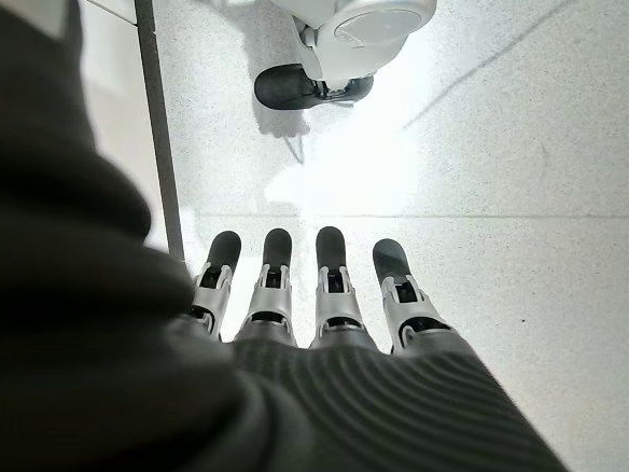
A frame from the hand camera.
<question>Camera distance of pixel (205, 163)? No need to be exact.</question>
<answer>I'd estimate 53 cm.</answer>
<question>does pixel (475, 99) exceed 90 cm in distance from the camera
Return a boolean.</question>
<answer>false</answer>
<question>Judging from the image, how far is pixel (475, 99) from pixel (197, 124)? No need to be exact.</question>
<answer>roughly 42 cm</answer>
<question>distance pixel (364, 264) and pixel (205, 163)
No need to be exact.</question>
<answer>Somewhere around 32 cm.</answer>
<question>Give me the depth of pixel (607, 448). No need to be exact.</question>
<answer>Pixel (607, 448) sits about 62 cm away.</answer>
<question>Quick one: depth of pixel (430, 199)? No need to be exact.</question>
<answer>Depth: 53 cm.</answer>
